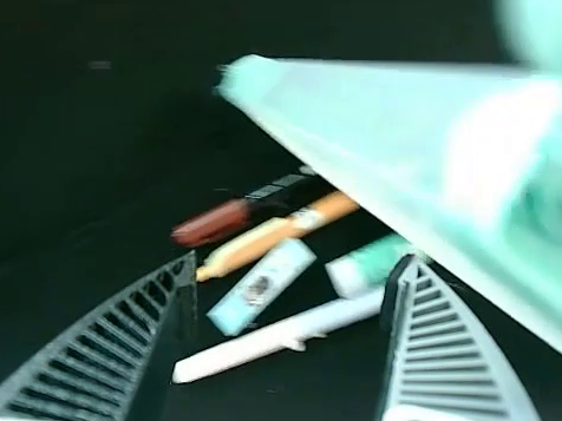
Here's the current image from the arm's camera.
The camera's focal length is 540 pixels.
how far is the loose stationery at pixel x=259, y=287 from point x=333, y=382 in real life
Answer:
Close to 2.4 inches.
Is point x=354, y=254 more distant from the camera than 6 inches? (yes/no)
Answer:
Yes.
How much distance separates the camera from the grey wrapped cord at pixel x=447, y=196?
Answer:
I can't find the grey wrapped cord in this picture.
